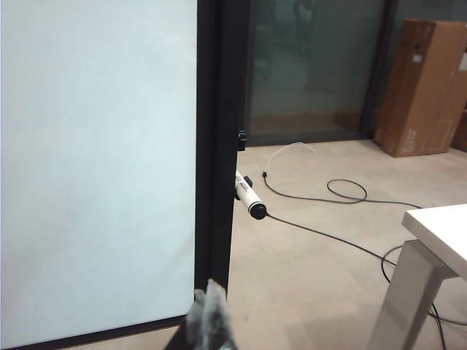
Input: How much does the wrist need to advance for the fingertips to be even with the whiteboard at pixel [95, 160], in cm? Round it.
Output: 18 cm
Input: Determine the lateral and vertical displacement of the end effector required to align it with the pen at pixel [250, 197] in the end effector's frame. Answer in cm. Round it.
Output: right: 2 cm, then down: 9 cm
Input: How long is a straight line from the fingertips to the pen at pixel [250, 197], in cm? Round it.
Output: 20 cm
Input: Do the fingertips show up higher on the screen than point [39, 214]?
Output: no
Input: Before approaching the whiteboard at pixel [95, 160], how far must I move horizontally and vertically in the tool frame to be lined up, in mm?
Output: left: 114 mm, then down: 55 mm
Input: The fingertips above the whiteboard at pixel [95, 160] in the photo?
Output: no
